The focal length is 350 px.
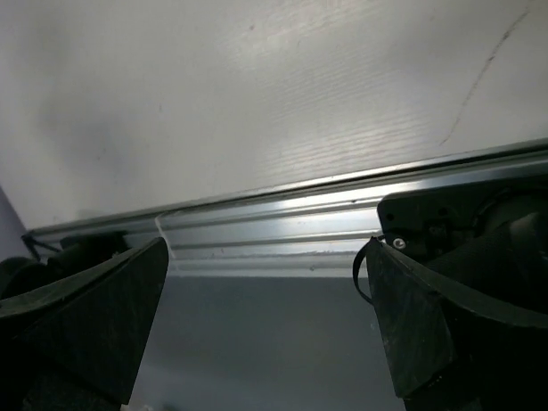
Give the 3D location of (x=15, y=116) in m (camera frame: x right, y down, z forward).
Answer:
(-0.408, -0.141, 0.552)

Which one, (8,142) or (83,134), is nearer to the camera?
(83,134)

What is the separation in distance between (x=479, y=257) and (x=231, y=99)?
0.248 m

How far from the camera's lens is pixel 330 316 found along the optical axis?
0.374 m

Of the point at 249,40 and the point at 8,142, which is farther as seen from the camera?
the point at 8,142

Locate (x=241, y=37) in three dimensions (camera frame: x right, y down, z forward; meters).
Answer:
(-0.027, -0.139, 0.290)

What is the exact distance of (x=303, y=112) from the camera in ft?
0.954

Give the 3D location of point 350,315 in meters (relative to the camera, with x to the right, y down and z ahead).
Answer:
(0.079, 0.112, 0.358)

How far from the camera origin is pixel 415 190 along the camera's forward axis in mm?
266

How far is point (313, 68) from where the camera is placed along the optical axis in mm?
270

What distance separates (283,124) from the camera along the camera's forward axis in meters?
0.305

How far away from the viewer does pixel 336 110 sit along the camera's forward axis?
0.275 m

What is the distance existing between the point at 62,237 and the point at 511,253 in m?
0.710

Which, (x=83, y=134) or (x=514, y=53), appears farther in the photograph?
(x=83, y=134)

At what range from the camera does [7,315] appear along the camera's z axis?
0.230 feet

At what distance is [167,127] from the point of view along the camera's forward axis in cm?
38.1

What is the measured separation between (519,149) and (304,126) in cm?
15.5

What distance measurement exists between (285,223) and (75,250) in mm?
395

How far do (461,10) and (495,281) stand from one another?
0.549 feet

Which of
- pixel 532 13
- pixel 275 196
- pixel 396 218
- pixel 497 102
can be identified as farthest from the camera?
pixel 275 196

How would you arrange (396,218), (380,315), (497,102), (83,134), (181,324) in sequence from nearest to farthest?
(380,315) < (497,102) < (396,218) < (83,134) < (181,324)

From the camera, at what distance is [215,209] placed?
39.5 cm

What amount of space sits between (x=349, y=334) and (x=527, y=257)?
273 millimetres
